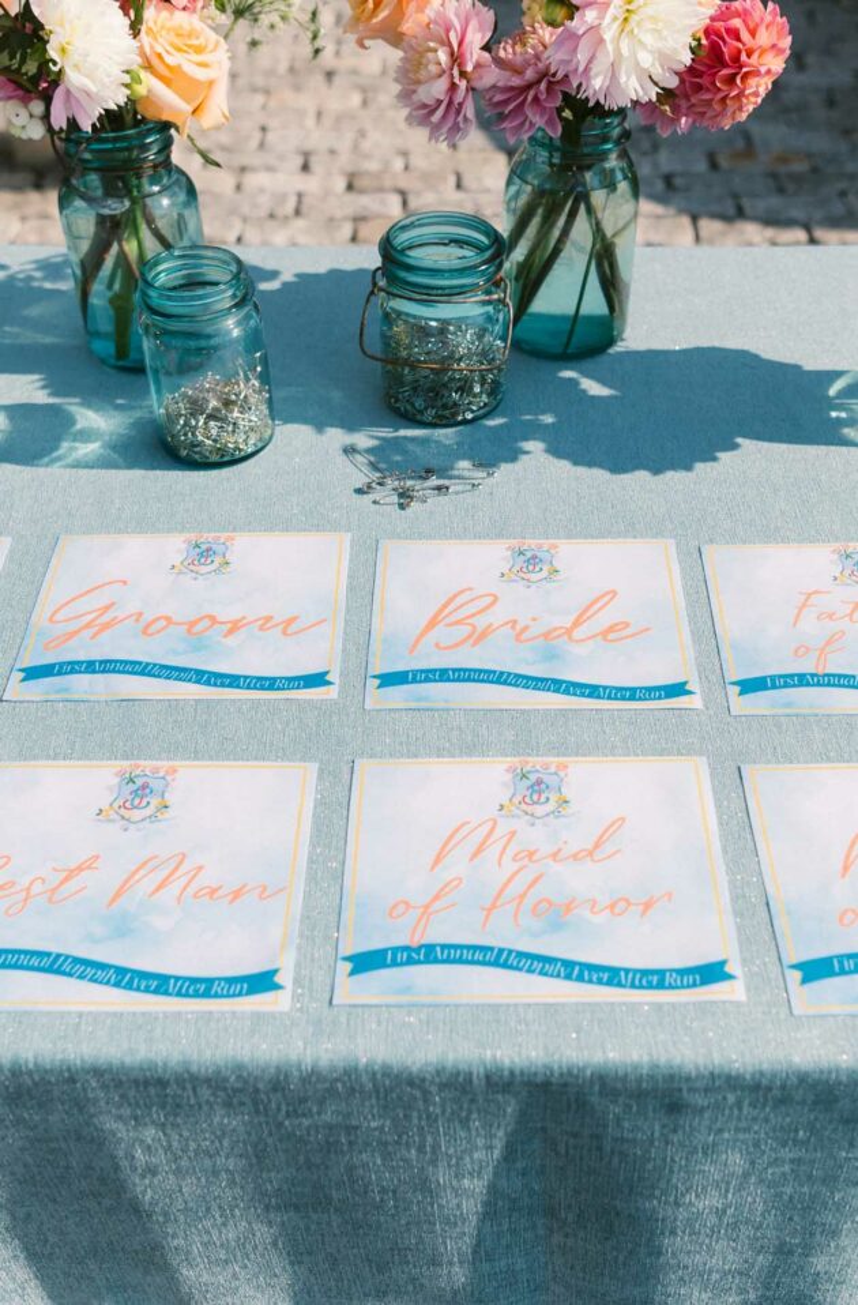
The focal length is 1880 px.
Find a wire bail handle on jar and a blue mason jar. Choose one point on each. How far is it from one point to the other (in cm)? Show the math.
Wire bail handle on jar: at (448, 299), depth: about 115.9 cm
Blue mason jar: at (120, 226), depth: about 120.9 cm
Difference in the image plane: about 21.7 cm
Depth difference = 120.9 - 115.9 = 5.0 cm
Straight-line distance = sqrt(difference in the image plane^2 + depth difference^2) = sqrt(21.7^2 + 5.0^2) = 22.3 cm
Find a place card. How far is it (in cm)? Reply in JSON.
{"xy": [534, 884], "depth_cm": 96.4}
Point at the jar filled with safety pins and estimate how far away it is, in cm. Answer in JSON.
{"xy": [206, 354], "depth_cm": 115.1}
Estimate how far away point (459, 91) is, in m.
1.133
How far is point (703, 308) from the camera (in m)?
1.343
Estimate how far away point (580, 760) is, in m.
1.015
